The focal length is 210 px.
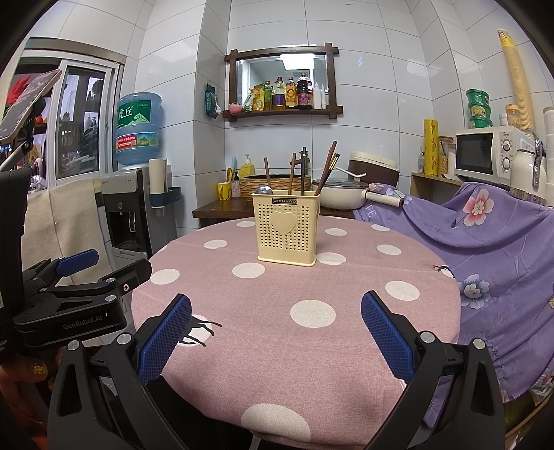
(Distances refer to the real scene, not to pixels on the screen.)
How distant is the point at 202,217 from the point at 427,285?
99.1 centimetres

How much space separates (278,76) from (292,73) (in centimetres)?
9.7

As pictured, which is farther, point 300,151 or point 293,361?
point 300,151

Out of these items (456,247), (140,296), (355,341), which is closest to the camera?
(355,341)

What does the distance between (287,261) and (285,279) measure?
6.7 cm

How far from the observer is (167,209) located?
1055mm

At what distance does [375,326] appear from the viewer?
91 millimetres

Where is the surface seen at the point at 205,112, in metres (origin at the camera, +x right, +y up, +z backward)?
(-0.414, 0.697, -1.033)

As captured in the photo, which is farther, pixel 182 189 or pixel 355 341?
pixel 182 189

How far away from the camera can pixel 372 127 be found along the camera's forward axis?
116.0 centimetres

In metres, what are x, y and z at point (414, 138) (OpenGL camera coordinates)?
(0.932, 0.639, -1.118)

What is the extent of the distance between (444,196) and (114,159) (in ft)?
6.637

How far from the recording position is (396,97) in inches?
41.17

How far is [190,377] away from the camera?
0.627 feet

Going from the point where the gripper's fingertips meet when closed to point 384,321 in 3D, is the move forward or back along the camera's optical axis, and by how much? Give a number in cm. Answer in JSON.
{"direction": "back", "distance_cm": 4.7}

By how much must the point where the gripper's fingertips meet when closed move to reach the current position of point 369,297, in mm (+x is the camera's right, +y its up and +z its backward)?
(47, 3, 29)

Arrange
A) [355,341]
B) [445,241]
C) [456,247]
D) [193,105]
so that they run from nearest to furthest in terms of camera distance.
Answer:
1. [355,341]
2. [456,247]
3. [445,241]
4. [193,105]

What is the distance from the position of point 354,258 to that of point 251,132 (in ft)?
3.793

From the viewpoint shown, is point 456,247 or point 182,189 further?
point 182,189

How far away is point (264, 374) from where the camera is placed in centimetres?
20.5

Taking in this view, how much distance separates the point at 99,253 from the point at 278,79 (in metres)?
1.484

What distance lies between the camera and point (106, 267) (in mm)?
922

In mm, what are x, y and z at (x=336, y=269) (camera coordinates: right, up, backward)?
(128, -79, -443)

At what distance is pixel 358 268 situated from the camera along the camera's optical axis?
1.444 ft

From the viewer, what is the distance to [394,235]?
629mm

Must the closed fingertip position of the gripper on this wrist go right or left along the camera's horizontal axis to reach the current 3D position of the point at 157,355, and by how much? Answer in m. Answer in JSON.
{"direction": "left", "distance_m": 0.051}

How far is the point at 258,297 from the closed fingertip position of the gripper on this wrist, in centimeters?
24.2
